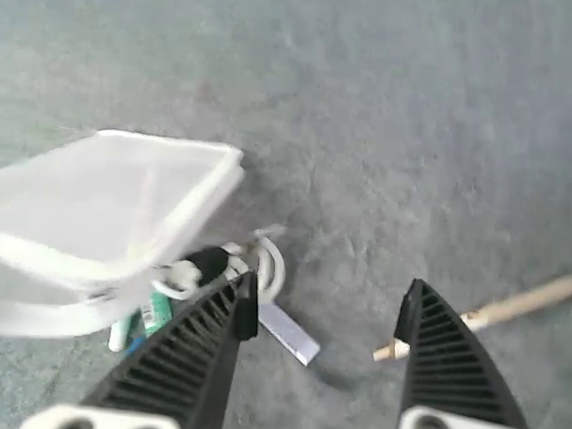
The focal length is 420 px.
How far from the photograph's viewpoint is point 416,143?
13.00 inches

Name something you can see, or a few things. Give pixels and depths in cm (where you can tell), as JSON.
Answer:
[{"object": "pouch", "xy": [107, 215]}, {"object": "wooden pencil", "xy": [493, 313], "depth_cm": 28.0}]

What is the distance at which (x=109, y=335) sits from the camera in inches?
13.05

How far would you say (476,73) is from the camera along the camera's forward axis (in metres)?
0.34

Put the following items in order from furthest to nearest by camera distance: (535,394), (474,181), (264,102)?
1. (264,102)
2. (474,181)
3. (535,394)

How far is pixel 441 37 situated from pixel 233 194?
8.74 inches

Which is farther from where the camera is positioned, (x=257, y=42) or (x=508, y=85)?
(x=257, y=42)

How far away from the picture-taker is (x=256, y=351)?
0.31 meters

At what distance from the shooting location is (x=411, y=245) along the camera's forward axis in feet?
1.00

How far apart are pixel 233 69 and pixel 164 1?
12.3 cm

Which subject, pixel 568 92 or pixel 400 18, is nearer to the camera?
pixel 568 92

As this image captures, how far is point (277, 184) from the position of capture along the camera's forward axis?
0.34m

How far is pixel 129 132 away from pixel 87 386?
215 millimetres

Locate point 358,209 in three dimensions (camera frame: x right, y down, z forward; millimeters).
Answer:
(55, -4, 321)

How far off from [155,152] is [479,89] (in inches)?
10.53

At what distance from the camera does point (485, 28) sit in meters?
0.35

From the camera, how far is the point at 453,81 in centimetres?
34.3

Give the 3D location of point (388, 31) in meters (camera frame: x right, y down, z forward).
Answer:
(0.091, -0.162, 0.376)
